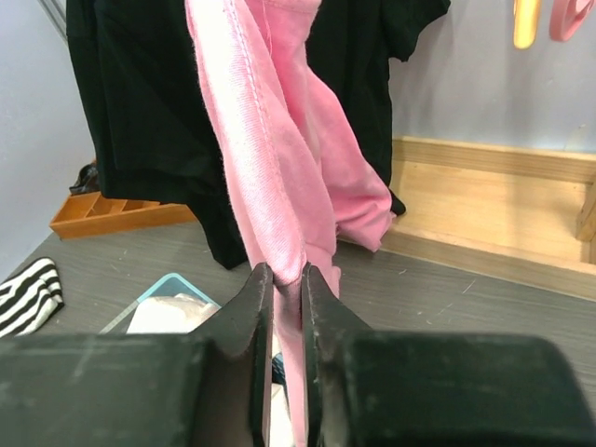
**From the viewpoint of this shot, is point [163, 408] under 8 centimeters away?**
Yep

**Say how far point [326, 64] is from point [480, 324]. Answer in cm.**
Roughly 40.1 centimeters.

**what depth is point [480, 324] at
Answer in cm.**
46.9 centimeters.

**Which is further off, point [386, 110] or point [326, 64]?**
Point [386, 110] is further.

